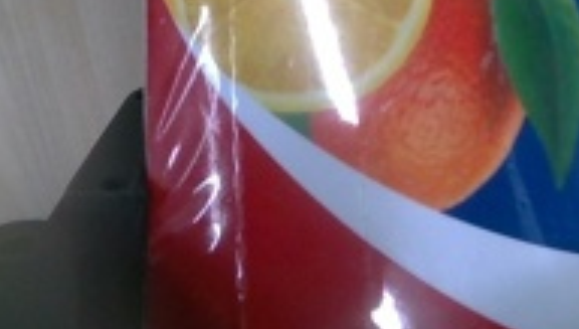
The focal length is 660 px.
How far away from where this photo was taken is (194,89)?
0.073 m

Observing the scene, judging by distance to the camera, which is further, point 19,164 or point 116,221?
point 19,164

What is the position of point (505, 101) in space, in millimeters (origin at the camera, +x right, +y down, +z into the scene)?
(24, -7, 71)

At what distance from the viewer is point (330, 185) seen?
0.235ft

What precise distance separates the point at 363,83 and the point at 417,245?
0.018 m

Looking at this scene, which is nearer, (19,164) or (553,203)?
(553,203)

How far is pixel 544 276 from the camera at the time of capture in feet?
0.232

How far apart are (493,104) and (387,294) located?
0.077 feet

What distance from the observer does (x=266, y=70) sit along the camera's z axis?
0.238 ft

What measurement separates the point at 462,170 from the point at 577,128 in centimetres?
1.4

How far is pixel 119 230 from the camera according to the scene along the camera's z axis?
7.4 cm

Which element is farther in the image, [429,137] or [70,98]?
[70,98]

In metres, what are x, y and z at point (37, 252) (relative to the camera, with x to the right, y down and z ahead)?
(-0.026, 0.009, 0.069)

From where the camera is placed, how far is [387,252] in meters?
0.071

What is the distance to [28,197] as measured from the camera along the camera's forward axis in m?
0.195

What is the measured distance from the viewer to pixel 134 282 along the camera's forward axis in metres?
0.077

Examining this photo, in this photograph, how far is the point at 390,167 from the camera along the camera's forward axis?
7.2cm

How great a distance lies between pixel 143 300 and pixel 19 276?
0.014 meters

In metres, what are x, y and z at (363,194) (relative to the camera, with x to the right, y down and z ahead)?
(0.008, 0.003, 0.072)

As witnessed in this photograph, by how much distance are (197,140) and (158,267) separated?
1.4 centimetres

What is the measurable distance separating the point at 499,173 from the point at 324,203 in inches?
0.75
